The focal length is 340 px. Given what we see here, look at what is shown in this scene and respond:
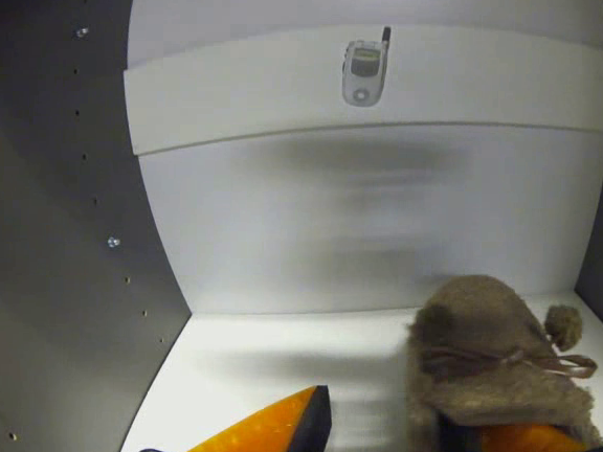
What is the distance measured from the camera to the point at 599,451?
0.137ft

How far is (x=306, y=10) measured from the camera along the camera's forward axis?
17.2 centimetres

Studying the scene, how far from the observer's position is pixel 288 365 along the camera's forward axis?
0.210 m

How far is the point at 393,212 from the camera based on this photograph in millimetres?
218

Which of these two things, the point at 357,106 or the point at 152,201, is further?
the point at 152,201

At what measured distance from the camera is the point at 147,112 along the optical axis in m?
0.210

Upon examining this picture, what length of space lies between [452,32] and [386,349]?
237 mm

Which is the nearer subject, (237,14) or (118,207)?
(237,14)

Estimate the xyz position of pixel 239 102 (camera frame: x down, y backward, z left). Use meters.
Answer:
(-0.088, -0.201, 0.043)

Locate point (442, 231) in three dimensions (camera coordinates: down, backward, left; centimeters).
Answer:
(0.4, -21.8, -9.5)

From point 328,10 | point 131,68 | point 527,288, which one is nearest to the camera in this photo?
point 328,10

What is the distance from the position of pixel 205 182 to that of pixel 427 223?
6.04 inches

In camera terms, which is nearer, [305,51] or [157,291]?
[305,51]

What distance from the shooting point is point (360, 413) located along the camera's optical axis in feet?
0.530

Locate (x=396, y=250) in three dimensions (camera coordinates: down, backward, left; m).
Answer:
(0.019, -0.230, -0.065)

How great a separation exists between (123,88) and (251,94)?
10.2cm

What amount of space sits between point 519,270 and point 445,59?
186mm

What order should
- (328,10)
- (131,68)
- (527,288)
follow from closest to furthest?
(328,10) < (131,68) < (527,288)

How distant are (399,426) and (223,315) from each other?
178 millimetres

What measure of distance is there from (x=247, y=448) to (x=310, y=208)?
168 millimetres

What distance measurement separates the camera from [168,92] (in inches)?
7.98

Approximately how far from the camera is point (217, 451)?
0.281 ft

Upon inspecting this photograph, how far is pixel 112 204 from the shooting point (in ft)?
0.667
